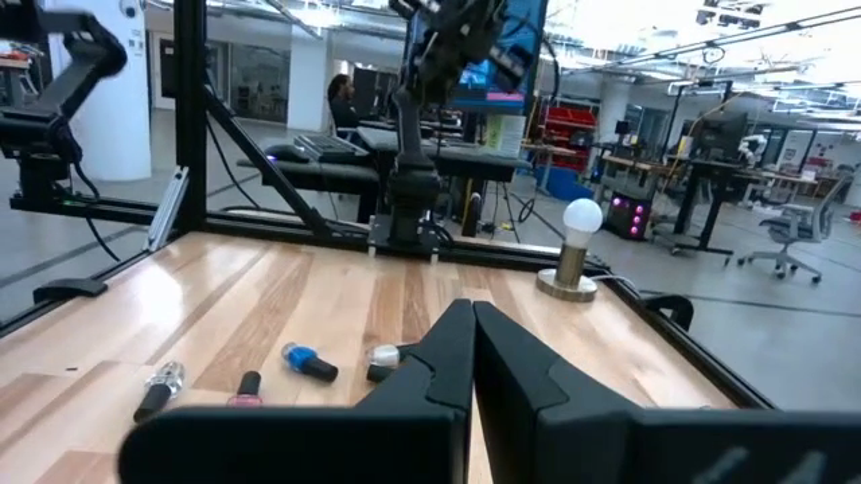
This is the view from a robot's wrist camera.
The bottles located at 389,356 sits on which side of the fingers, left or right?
left
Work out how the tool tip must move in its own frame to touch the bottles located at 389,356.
2.1 inches to the left / 8.0 inches down / 10.8 inches forward
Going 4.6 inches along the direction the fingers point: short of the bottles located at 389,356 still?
yep
